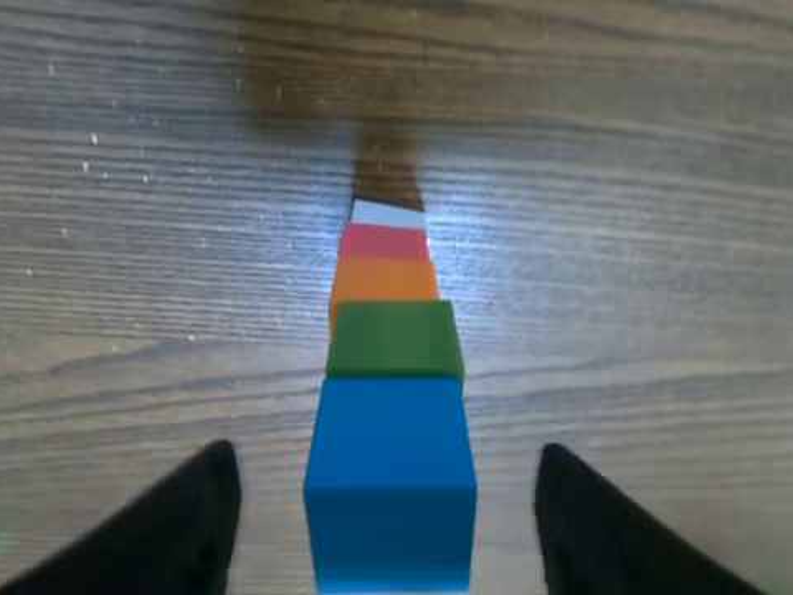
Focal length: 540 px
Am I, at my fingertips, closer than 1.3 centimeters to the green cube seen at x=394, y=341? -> no
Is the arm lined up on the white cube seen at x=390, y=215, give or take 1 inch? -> yes
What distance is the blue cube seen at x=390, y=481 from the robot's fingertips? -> ~1.3 centimeters
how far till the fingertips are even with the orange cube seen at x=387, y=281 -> ~5.3 centimeters
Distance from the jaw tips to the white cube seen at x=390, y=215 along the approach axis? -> ~10.7 centimeters
